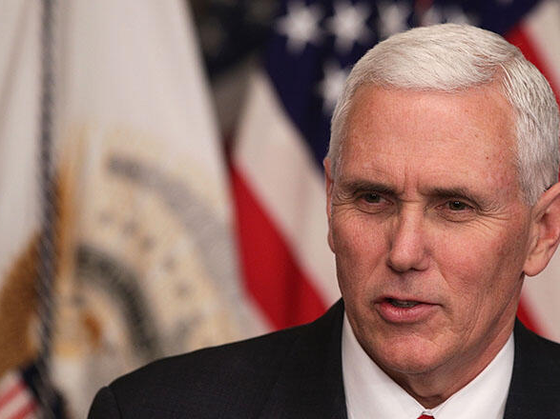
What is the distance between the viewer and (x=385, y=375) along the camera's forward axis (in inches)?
134

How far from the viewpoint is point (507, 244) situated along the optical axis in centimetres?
322

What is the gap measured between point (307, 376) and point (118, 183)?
2.78 meters

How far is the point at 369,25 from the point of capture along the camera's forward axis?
22.1 feet

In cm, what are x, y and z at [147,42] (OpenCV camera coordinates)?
(-45, -57, 639)

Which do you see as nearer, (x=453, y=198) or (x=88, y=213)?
(x=453, y=198)

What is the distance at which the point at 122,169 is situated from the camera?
6276 millimetres

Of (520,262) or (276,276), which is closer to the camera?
(520,262)

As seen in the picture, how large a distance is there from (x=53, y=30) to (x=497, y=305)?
3.34 m

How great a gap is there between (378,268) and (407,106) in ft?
0.91

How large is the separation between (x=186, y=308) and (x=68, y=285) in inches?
15.5

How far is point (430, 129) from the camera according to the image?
9.93ft

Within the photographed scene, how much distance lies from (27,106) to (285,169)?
39.6 inches

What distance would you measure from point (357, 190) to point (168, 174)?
3.16 meters

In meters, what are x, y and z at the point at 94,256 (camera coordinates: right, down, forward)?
(-0.60, 0.15, 6.16)

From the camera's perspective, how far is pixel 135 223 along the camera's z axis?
627 cm

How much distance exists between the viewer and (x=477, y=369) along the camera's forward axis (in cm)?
345

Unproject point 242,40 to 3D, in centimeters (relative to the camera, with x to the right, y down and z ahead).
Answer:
(-15, -68, 761)

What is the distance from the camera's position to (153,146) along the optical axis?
6.30 metres

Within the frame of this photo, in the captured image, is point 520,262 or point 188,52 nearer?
point 520,262

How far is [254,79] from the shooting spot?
7058 millimetres
